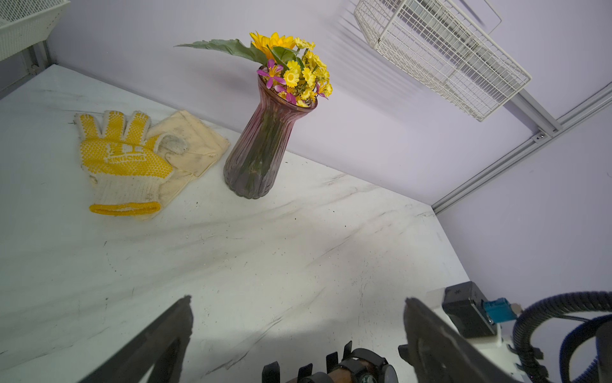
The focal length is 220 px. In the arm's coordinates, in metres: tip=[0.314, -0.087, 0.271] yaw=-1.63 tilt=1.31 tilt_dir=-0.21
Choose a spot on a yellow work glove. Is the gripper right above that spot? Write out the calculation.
Yellow work glove: at (120, 158)
Where the gripper would land: (199, 382)
Offset right in the picture ≈ -0.199 m
Offset up in the picture ≈ 0.234 m
Picture right, in the arm's axes = (cos(yaw), sin(yaw)) = (cos(-1.63), sin(-1.63)) = (-0.059, -0.998)
Picture up, in the arm's axes = (-sin(yaw), cos(yaw)) = (0.998, -0.059)
Move = offset right × picture right + offset up × picture up = -0.199 × (-0.059, -0.998) + 0.234 × (0.998, -0.059) = (0.245, 0.185) m
Goal = tip + move = (0.314, -0.087) + (0.245, 0.185) = (0.559, 0.098) m
Distance to move = √(0.245² + 0.185²) = 0.307 m
Lined up (within 0.02 m)? 0.307 ≥ 0.02, so no
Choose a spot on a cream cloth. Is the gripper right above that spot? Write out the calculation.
Cream cloth: at (209, 145)
Where the gripper would land: (199, 382)
Offset right in the picture ≈ -0.099 m (measured in the arm's xy plane; from this camera angle, the point appears right of the landing spot)
Offset up in the picture ≈ 0.350 m
Picture right, in the arm's axes = (cos(yaw), sin(yaw)) = (cos(-1.63), sin(-1.63)) = (-0.059, -0.998)
Picture up, in the arm's axes = (-sin(yaw), cos(yaw)) = (0.998, -0.059)
Move = offset right × picture right + offset up × picture up = -0.099 × (-0.059, -0.998) + 0.350 × (0.998, -0.059) = (0.355, 0.078) m
Goal = tip + move = (0.314, -0.087) + (0.355, 0.078) = (0.669, -0.009) m
Distance to move = √(0.355² + 0.078²) = 0.363 m
Lined up (within 0.02 m)? 0.363 ≥ 0.02, so no
